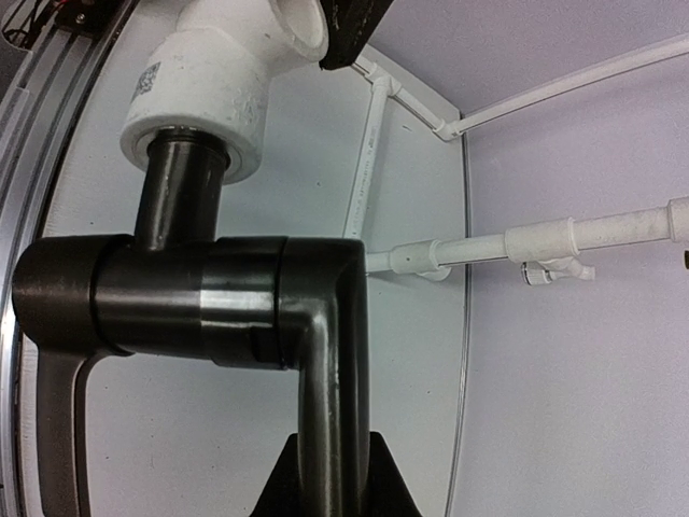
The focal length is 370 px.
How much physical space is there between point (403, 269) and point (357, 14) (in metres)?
0.334

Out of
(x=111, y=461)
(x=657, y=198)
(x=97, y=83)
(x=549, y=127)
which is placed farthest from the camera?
(x=549, y=127)

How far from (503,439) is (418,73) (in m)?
0.791

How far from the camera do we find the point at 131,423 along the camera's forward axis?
1.067 feet

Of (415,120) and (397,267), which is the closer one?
(397,267)

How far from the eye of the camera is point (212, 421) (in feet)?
1.252

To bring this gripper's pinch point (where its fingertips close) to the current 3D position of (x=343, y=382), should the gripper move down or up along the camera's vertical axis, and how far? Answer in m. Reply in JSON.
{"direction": "up", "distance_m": 0.030}

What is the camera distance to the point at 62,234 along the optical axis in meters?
0.309

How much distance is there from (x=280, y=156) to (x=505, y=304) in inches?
20.22

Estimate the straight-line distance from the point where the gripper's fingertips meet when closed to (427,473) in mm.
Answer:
625

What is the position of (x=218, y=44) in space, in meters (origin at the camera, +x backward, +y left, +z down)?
(-0.075, 0.028, -0.051)

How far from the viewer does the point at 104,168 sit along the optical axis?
34.3 centimetres

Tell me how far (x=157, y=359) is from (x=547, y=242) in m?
0.396

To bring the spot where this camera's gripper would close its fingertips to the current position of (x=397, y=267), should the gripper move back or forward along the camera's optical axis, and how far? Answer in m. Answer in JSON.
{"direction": "forward", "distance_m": 0.323}

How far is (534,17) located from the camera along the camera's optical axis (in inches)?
21.20

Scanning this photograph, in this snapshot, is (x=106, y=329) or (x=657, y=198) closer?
(x=106, y=329)

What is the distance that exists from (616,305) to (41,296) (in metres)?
0.709

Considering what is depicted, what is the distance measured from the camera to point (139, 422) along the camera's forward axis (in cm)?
33.0

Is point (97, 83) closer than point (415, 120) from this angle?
Yes

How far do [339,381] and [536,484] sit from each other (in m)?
0.713

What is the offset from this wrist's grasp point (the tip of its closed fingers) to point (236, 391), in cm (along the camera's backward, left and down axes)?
(-31.2, 12.0, 10.4)

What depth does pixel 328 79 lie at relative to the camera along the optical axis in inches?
22.20

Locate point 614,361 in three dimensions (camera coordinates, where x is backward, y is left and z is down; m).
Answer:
(-0.490, -0.469, 0.173)

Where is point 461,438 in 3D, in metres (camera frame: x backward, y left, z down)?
(-0.674, -0.257, 0.370)

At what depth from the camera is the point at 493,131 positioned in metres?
0.790

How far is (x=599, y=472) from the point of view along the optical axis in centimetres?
44.8

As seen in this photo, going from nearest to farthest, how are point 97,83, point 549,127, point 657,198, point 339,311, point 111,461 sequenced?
point 339,311
point 111,461
point 97,83
point 657,198
point 549,127
